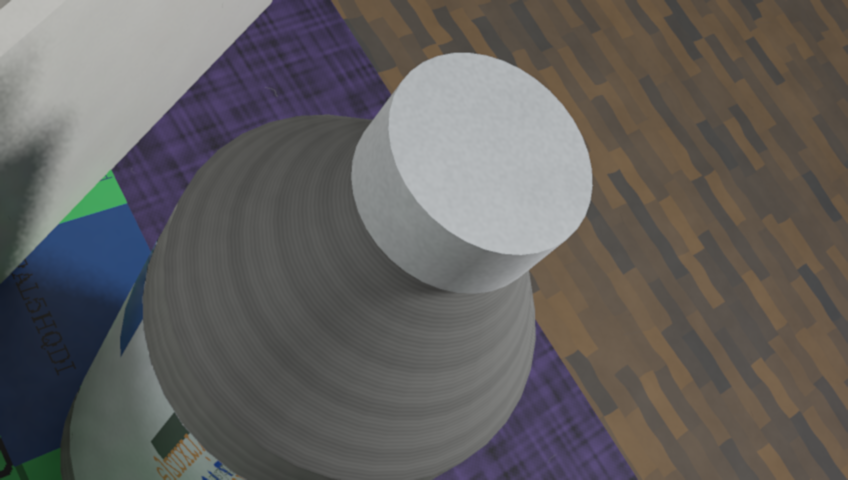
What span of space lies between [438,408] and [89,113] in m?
0.109

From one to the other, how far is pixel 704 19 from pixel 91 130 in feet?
4.184

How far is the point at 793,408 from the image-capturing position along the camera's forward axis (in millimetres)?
1201

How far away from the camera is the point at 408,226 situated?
14.1 cm

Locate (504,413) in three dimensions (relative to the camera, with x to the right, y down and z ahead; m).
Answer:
(0.013, 0.028, 0.182)

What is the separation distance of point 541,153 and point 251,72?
0.192 meters

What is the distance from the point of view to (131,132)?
28.4cm

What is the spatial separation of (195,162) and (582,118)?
98.3 cm

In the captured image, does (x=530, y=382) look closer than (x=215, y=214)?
No

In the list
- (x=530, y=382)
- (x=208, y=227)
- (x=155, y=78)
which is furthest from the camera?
(x=530, y=382)

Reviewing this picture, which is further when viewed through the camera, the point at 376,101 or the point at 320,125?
the point at 376,101

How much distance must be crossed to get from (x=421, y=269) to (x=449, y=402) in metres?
0.029

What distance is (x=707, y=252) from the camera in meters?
1.246

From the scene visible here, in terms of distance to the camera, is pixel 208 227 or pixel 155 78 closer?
pixel 208 227

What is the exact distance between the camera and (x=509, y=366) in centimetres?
17.6

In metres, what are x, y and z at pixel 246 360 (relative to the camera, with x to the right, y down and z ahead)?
(-0.026, 0.017, 0.162)

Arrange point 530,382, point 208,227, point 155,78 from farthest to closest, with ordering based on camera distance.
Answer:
1. point 530,382
2. point 155,78
3. point 208,227

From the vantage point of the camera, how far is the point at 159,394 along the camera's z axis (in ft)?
0.590

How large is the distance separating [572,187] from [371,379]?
0.131 feet

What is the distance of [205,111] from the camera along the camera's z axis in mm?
314

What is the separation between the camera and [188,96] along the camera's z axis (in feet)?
1.028

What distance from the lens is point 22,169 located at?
21.4 centimetres

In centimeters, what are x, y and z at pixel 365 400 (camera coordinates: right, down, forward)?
(-0.8, 2.3, 16.1)
